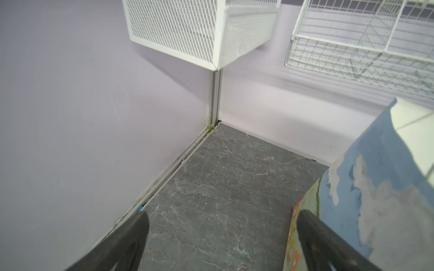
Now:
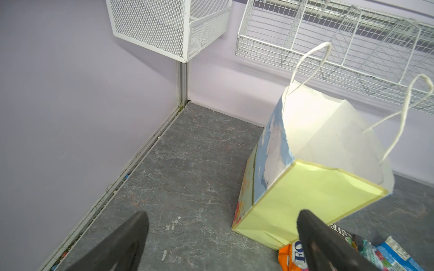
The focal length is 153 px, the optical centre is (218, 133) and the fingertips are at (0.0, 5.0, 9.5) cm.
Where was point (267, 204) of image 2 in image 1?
out of view
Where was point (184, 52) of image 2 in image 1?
[215, 54]
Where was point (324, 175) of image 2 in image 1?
out of view
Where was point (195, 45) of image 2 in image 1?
[231, 47]
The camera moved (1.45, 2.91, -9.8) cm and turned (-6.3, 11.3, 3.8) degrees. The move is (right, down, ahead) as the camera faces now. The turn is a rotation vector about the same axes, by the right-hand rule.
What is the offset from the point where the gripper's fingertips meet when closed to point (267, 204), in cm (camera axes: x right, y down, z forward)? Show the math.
Match in image 1: out of view, so can't triangulate
Depth ≈ 23.6 cm
Right of the camera ≈ 7.6 cm
Down from the camera ≈ 10.3 cm
From the fingertips = (right, down, depth) − fingertips = (7.6, 10.3, 23.6) − (0.0, 5.0, 9.5) = (7.6, 5.3, 14.1) cm
Between the fingers? no
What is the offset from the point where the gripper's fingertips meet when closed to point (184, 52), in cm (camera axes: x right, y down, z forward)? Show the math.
Match in image 1: (215, 54)
Lens distortion: small
Corrected for the turn = (215, 54) rotated by (6.3, -11.3, -3.8) degrees = (177, 30)
Disparity in y = 30 − 52 = -22 px
Pixels from centre = 30 − 133 = -103 px
Depth = (focal length × move down − pixels from centre × move ahead) ÷ disparity = (153 × 2.91 − (-103) × (-9.8)) ÷ (-22) = (445.23 − 1009.4) ÷ (-22) = -564.17 ÷ (-22) = 25.6 cm
Right of the camera ≈ -5.8 cm
Down from the camera ≈ -12.8 cm
From the fingertips = (right, down, depth) − fingertips = (-5.8, -12.8, 25.6) − (0.0, 5.0, 9.5) = (-5.8, -17.8, 16.1) cm
Between the fingers? no
